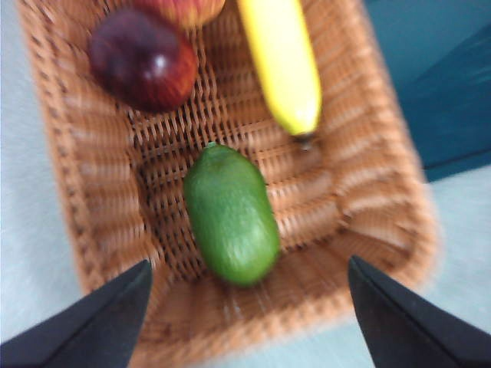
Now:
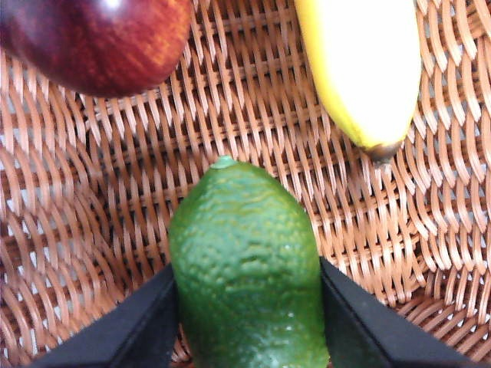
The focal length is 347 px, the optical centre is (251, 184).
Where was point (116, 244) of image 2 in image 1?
[151, 204]
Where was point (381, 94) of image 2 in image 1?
[300, 106]
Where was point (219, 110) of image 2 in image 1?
[213, 122]
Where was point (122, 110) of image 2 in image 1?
[155, 123]
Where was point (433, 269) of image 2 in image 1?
[349, 216]
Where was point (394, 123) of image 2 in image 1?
[309, 121]
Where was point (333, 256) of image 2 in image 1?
[286, 209]
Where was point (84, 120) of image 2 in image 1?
[132, 130]
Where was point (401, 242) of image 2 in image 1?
[327, 199]
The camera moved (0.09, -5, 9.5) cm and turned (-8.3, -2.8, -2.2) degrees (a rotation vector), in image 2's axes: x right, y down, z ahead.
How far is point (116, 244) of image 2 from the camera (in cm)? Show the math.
Match in image 1: (151, 204)
Lens distortion: small
Without the rotation = (151, 204) rotated by (8.3, 2.8, 2.2) degrees = (169, 150)
Shift in y = 150 - 244 = -94 px
Pixels from centre = 150 - 184 = -34 px
Depth = (focal length * move down - pixels from centre * move ahead) / shift = (347 * (-5) - (-34) * 9.5) / (-94) = (-1735 - (-323)) / (-94) = -1412 / (-94) = 15.0 cm
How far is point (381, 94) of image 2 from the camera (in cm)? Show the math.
Match in image 1: (300, 106)
Lens distortion: small
Without the rotation = (300, 106) rotated by (8.3, 2.8, 2.2) degrees = (324, 53)
Shift in x = 324 - 381 = -57 px
Pixels from centre = 324 - 251 = 73 px
Depth = (focal length * move right - pixels from centre * move ahead) / shift = (347 * 0.09 - 73 * 9.5) / (-57) = (31.23 - 693.5) / (-57) = -662.27 / (-57) = 11.6 cm
